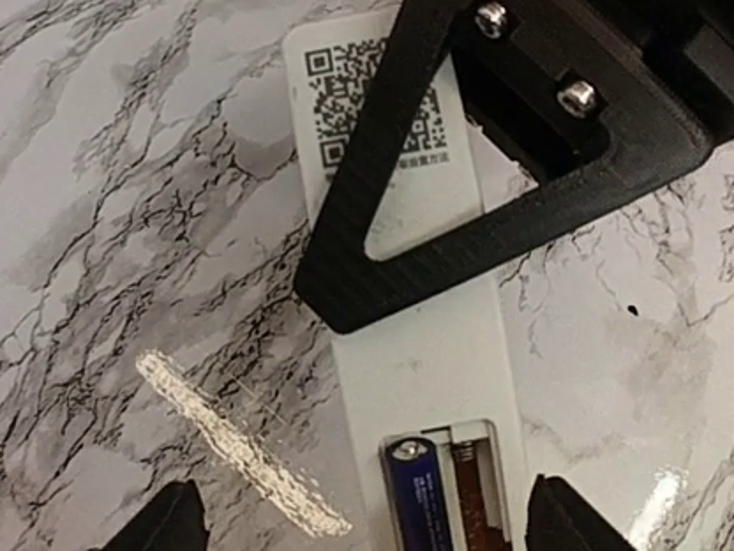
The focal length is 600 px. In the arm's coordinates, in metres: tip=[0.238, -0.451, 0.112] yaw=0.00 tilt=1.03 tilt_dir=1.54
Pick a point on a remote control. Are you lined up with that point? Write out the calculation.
Remote control: pixel (427, 359)
Where the gripper would land if lowered straight down: (360, 523)
Offset right in the picture ≈ 0.013 m
Offset up in the picture ≈ 0.030 m
Picture right, in the arm's axes = (cos(yaw), sin(yaw)) = (cos(0.00), sin(0.00)) = (1.000, 0.000)
Picture up, in the arm's axes = (-sin(yaw), cos(yaw)) = (0.000, 1.000)
Move = offset right · picture right + offset up · picture up = 0.013 · (1.000, 0.000) + 0.030 · (0.000, 1.000) = (0.013, 0.030) m
Target = tip + move = (0.238, -0.451) + (0.013, 0.030) = (0.251, -0.421) m
Distance to move = √(0.013² + 0.030²) = 0.033 m
Lined up (within 0.02 m)? 0.033 ≥ 0.02, so no
